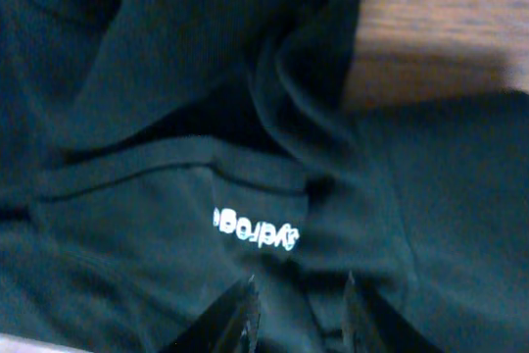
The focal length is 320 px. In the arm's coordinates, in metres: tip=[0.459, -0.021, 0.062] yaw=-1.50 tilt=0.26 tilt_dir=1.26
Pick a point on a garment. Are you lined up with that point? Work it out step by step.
Garment: at (190, 176)
Where the gripper would land: (330, 210)
Gap right in the picture ≈ -0.072 m
Gap up in the picture ≈ 0.011 m
Picture right, in the arm's axes = (cos(yaw), sin(yaw)) = (cos(-1.50), sin(-1.50)) = (0.071, -0.997)
Picture up, in the arm's axes = (-sin(yaw), cos(yaw)) = (0.997, 0.071)
Move = gap right * picture right + gap up * picture up = -0.072 * (0.071, -0.997) + 0.011 * (0.997, 0.071) = (0.006, 0.073) m
New position = tip + move = (0.459, -0.021) + (0.006, 0.073) = (0.465, 0.052) m
Distance to move = sqrt(0.006^2 + 0.073^2) = 0.073 m
Lined up (within 0.02 m)? 0.073 >= 0.02, so no
